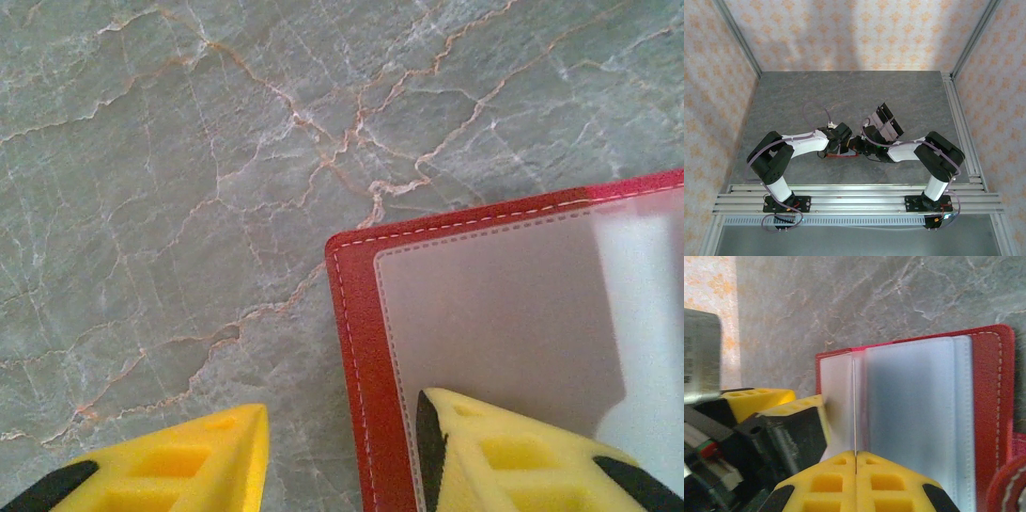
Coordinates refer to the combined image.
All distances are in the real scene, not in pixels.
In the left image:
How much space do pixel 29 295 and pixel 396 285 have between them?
13.4 centimetres

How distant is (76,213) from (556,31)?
0.14m

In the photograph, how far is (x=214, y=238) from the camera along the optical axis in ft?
0.39

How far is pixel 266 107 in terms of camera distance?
11.1 centimetres

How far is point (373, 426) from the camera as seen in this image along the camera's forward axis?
0.338 ft

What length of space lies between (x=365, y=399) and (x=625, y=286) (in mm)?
61

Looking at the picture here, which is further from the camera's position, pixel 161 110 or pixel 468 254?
pixel 161 110

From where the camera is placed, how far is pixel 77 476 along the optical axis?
0.201 ft

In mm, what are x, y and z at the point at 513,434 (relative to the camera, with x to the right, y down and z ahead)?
(30, 30, 70)

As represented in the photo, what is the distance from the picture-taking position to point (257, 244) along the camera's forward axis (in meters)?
0.11

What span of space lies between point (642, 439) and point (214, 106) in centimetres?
12.8

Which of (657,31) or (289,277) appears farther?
(289,277)

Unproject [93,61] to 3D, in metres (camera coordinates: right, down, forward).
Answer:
(-0.077, -0.062, 0.131)

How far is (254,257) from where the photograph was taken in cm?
11.5

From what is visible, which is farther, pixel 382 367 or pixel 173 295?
pixel 173 295

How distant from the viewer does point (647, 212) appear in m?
0.08

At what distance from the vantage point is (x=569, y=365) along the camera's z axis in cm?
8.5

